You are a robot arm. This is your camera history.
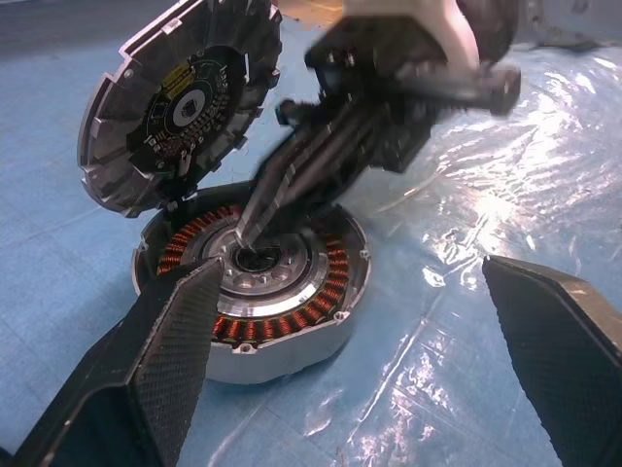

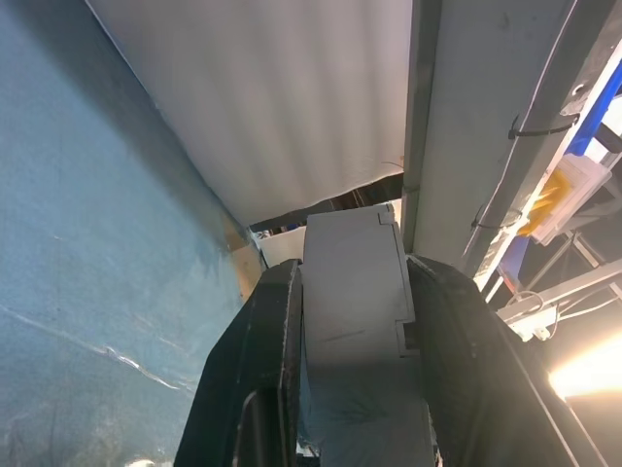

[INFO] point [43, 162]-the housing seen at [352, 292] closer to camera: The housing seen at [352, 292].
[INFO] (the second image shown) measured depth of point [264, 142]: 76.1 centimetres.
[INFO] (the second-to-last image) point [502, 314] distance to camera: 9.5 centimetres.
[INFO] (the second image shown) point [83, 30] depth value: 44.9 centimetres.
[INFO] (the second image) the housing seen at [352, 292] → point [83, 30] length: 52.8 centimetres.
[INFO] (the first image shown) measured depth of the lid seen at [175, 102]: 12.8 centimetres.
